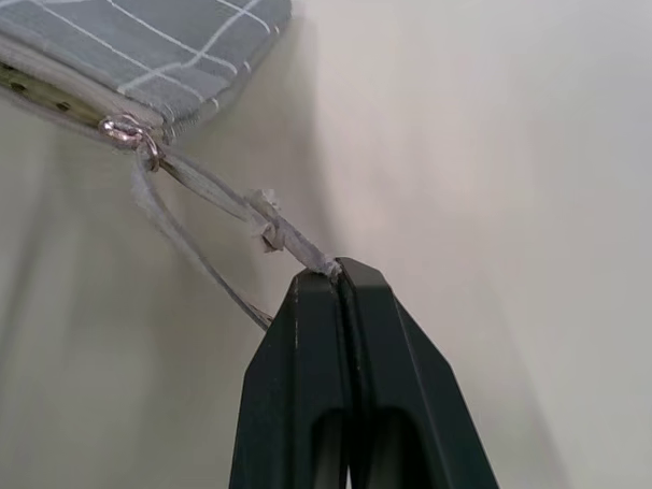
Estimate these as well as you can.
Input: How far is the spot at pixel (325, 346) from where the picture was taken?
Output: 64 millimeters
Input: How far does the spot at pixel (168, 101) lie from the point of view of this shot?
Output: 101 millimeters
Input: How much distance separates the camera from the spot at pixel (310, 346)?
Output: 64 millimeters
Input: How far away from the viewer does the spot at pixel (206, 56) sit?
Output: 135 millimeters
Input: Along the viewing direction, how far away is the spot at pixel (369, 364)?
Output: 61 millimeters
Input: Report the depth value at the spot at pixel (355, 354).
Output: 64 millimeters
